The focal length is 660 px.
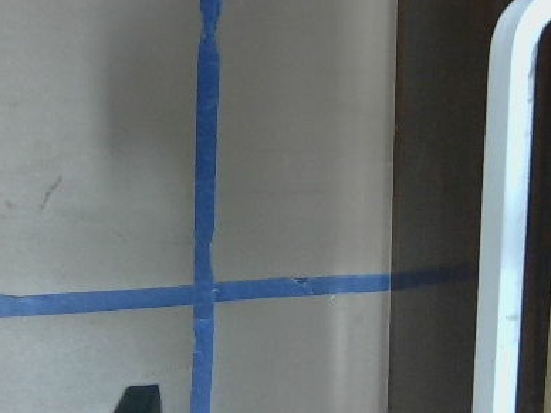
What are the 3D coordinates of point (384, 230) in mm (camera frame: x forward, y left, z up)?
(353, -58, -13)

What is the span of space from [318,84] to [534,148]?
5.56 inches

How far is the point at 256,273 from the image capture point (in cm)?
34.0

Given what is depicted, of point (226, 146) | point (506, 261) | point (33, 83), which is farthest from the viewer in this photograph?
point (226, 146)

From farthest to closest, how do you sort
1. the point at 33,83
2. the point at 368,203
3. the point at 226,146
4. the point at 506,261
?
1. the point at 368,203
2. the point at 226,146
3. the point at 33,83
4. the point at 506,261

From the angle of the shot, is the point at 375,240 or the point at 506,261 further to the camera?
the point at 375,240

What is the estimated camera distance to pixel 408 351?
0.341 meters

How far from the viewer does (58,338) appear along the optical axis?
32.4 centimetres

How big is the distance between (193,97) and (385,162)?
0.106m

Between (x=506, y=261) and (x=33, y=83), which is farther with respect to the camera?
(x=33, y=83)

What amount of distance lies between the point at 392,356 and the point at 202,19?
8.06 inches

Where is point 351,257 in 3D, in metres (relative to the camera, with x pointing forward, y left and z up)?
(0.351, -0.040, -0.027)

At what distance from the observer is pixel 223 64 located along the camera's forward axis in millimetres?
315

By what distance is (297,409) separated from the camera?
1.186 ft

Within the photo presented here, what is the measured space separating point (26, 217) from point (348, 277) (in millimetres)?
163

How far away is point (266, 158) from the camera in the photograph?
1.081 ft

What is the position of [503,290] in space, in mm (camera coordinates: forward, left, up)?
(189, -66, -24)

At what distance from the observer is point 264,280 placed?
1.123ft

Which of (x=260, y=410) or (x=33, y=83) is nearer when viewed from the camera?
(x=33, y=83)

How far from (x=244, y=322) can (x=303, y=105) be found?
115mm

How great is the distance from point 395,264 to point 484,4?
152 millimetres

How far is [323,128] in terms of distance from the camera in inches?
13.12

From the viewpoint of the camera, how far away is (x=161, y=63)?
0.309 meters
